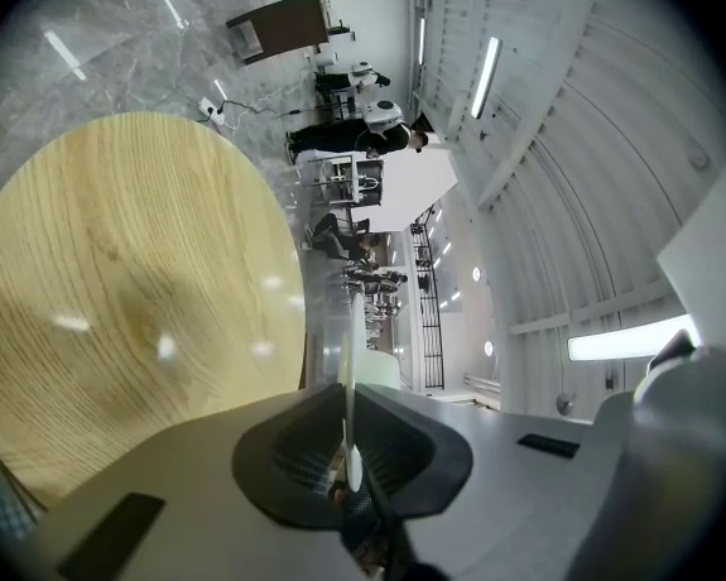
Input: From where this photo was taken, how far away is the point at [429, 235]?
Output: 755.3 cm
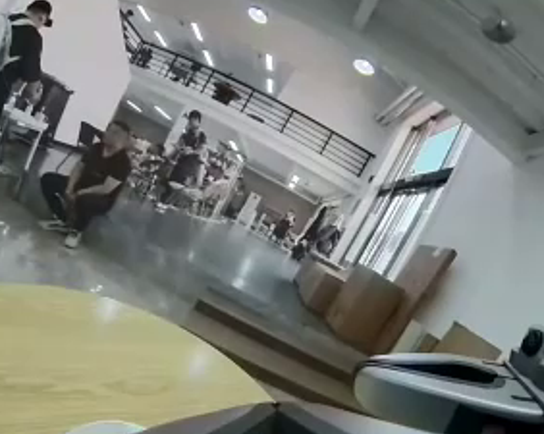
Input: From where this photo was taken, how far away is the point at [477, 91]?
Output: 209.7 cm
